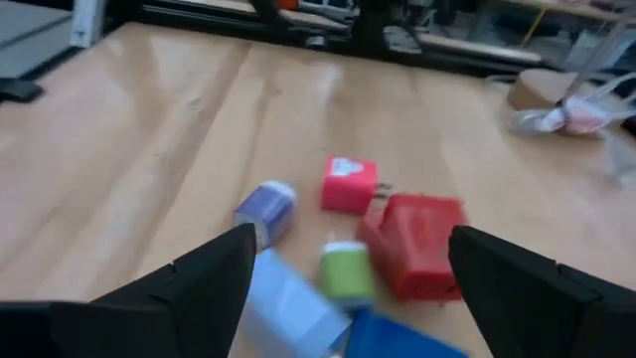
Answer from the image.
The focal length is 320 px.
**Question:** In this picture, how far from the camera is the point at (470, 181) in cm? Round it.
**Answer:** about 31 cm

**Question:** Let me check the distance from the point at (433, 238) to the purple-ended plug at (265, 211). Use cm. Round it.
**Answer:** about 10 cm

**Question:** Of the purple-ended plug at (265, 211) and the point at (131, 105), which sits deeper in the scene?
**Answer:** the point at (131, 105)

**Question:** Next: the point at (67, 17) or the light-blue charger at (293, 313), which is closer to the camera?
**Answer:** the light-blue charger at (293, 313)

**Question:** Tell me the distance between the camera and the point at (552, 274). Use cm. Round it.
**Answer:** about 7 cm

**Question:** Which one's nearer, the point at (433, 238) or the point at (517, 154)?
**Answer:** the point at (433, 238)

